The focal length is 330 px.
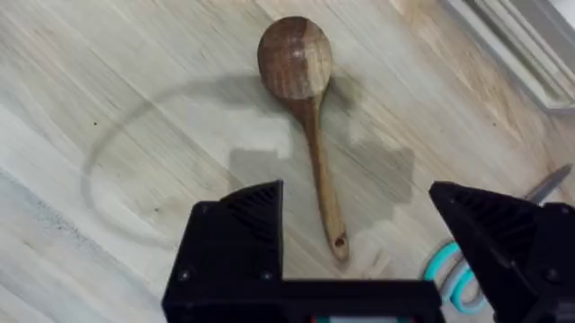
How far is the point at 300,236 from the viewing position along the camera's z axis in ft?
1.102

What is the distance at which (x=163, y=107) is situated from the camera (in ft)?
1.018

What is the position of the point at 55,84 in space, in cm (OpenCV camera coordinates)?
(-21.0, -7.3, 29.9)

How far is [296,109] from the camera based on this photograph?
12.37 inches

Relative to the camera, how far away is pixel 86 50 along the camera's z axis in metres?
0.299

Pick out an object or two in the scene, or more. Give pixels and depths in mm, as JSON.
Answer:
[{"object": "brown wooden spoon", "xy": [310, 117], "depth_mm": 315}]

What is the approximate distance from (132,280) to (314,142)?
0.227 m

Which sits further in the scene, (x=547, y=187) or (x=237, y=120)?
(x=547, y=187)

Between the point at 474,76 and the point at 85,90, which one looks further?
the point at 474,76

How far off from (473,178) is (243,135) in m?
0.245

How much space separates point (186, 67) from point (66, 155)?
140 millimetres

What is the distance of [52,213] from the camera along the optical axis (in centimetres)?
31.2

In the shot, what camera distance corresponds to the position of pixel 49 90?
11.79 inches

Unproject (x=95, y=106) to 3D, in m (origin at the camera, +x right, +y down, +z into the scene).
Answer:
(-0.176, -0.055, 0.305)

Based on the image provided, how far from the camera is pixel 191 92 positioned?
12.26 inches

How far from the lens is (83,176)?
0.310 m

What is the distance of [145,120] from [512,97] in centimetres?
37.2
